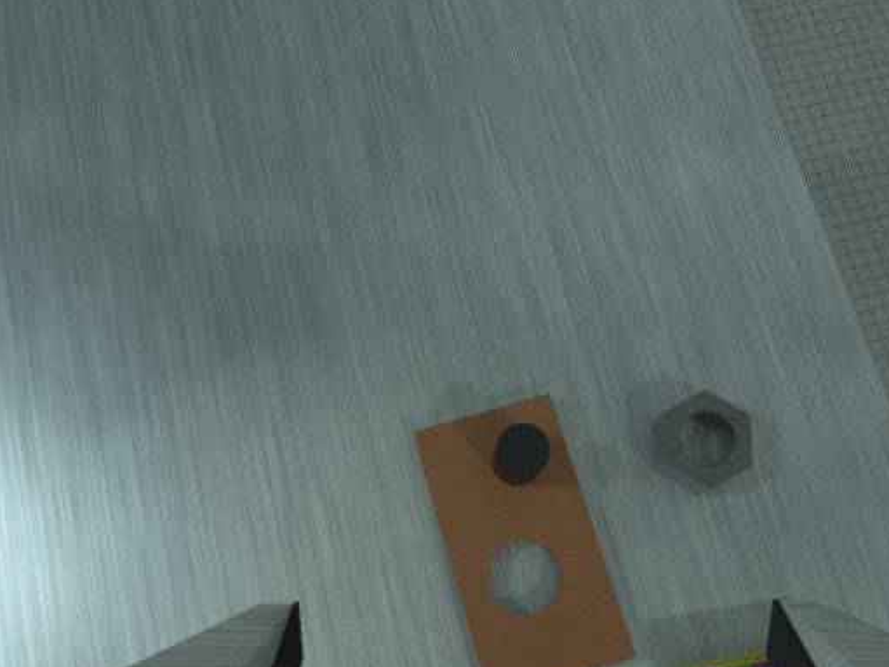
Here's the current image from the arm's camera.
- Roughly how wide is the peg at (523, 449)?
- 0.018 metres
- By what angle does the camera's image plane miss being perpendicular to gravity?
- 18 degrees
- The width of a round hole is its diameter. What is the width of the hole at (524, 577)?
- 0.026 metres
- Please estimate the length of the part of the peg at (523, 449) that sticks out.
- 0.024 metres
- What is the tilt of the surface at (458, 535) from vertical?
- 90 degrees
